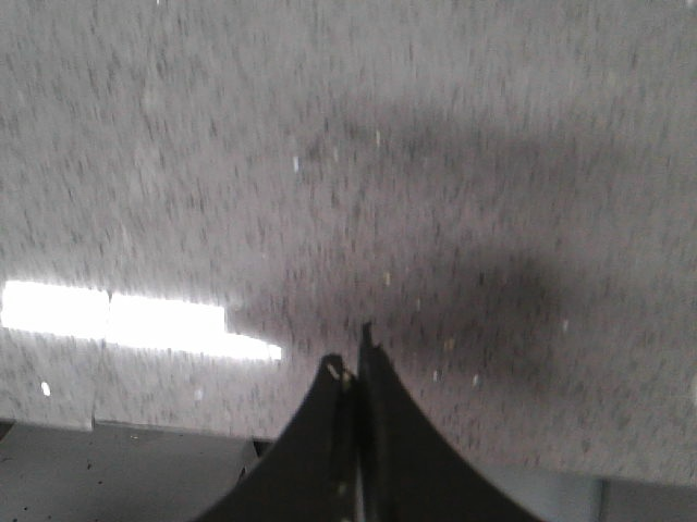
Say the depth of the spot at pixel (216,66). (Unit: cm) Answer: 25.5 cm.
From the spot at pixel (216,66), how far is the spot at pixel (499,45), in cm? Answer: 13.8 cm.
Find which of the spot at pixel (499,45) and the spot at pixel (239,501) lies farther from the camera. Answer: The spot at pixel (499,45).
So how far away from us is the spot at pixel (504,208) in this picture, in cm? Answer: 26.6 cm.
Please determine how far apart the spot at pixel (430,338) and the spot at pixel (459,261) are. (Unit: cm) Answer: 4.0 cm.
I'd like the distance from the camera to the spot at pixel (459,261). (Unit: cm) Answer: 26.4 cm.
